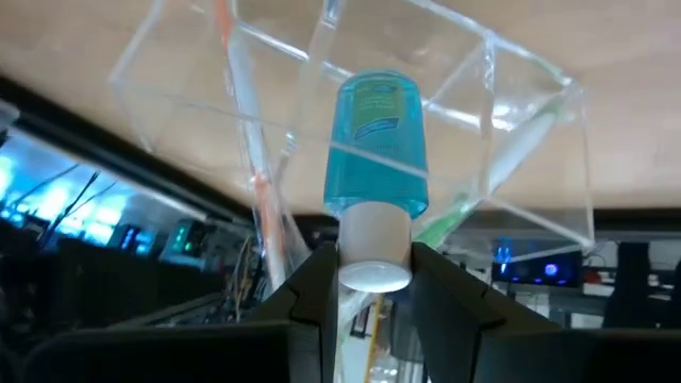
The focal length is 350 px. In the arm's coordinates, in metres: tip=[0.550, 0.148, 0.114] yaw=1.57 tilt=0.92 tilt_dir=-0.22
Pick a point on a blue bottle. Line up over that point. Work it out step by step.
Blue bottle: pixel (377, 144)
Where the gripper would land: (406, 127)
Offset right in the picture ≈ -0.009 m
Offset up in the picture ≈ 0.007 m (as if seen from straight overhead; perspective puts the point's pixel below the landing spot)
Picture right, in the arm's axes = (cos(yaw), sin(yaw)) = (cos(1.57), sin(1.57)) = (0.001, 1.000)
Picture up, in the arm's axes = (-sin(yaw), cos(yaw)) = (-1.000, 0.001)
Move = offset right × picture right + offset up × picture up = -0.009 × (0.001, 1.000) + 0.007 × (-1.000, 0.001) = (-0.007, -0.009) m
Goal = tip + move = (0.550, 0.148) + (-0.007, -0.009) = (0.543, 0.139) m
Length of the move = √((-0.007)² + (-0.009)²) = 0.011 m
Lined up before the move (within 0.02 m)? 0.011 < 0.02, so yes
